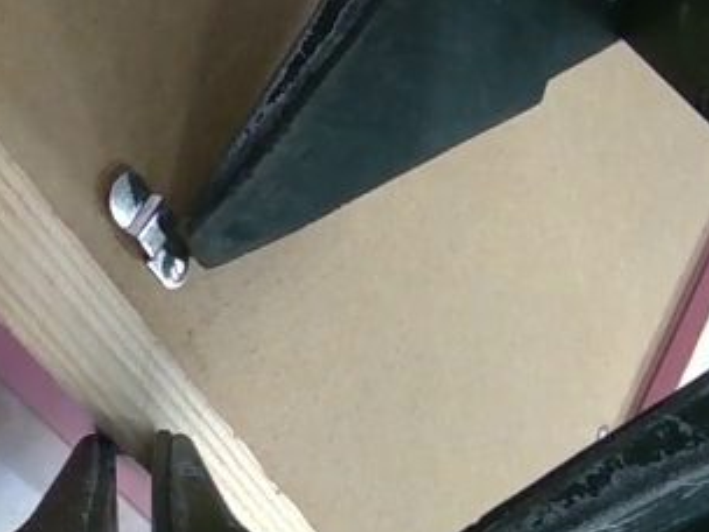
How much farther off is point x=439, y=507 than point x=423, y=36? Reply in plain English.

The range offset of point x=439, y=507 beyond point x=423, y=36 is 10.4 cm.

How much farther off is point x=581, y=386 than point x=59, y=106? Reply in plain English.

The range offset of point x=581, y=386 beyond point x=59, y=106 is 17.4 cm.

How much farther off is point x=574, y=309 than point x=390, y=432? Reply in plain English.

The range offset of point x=574, y=309 beyond point x=390, y=432 is 7.0 cm.

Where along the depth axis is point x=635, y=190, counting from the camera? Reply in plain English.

From where the picture was taken, point x=635, y=190 is about 31.1 cm away.

